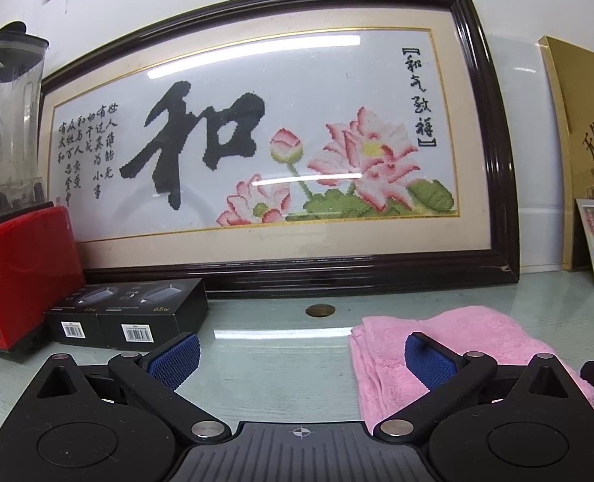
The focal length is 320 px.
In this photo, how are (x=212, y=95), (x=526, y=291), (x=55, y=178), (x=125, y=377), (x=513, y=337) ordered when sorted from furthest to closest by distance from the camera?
(x=55, y=178) → (x=212, y=95) → (x=526, y=291) → (x=513, y=337) → (x=125, y=377)

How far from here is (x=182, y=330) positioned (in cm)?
30.3

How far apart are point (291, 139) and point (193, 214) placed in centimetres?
17.0

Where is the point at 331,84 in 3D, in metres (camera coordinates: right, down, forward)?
(0.046, -0.214, 0.399)

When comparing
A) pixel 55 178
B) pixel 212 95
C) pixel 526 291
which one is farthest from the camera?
pixel 55 178

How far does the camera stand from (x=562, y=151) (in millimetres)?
372

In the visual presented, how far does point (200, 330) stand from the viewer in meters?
0.351

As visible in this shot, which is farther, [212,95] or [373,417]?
[212,95]

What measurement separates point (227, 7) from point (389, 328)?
512mm

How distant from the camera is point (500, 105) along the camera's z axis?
0.355 m

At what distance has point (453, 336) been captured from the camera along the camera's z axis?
0.238m

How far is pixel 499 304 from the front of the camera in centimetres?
32.9

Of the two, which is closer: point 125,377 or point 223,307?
point 125,377

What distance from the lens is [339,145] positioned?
0.403 meters

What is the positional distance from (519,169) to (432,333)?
0.346 m

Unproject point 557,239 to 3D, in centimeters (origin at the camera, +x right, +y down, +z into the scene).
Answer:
(44.4, -1.0, 41.4)

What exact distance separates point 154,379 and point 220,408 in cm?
17.5

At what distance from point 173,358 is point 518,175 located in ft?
1.716

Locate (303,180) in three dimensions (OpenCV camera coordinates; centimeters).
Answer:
(0.8, -7.9, 41.2)

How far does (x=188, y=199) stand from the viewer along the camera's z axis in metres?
0.435

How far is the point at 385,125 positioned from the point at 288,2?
25.0 cm

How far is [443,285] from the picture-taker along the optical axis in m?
0.386

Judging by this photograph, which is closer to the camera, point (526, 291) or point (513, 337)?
point (513, 337)
